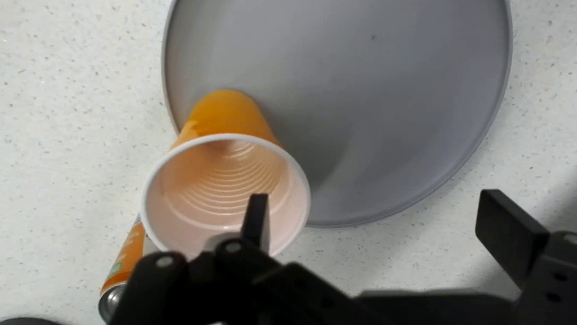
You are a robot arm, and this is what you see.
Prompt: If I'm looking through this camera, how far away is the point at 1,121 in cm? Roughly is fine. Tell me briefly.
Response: It's 31 centimeters away.

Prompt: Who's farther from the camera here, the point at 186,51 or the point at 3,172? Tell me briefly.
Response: The farther one is the point at 3,172.

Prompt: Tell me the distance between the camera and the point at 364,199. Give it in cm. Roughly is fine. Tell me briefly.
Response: About 36 centimeters from the camera.

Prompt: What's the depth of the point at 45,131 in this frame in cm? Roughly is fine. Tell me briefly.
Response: Its depth is about 32 centimeters.

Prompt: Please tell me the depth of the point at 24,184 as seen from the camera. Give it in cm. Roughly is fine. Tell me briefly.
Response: 34 centimeters or so.

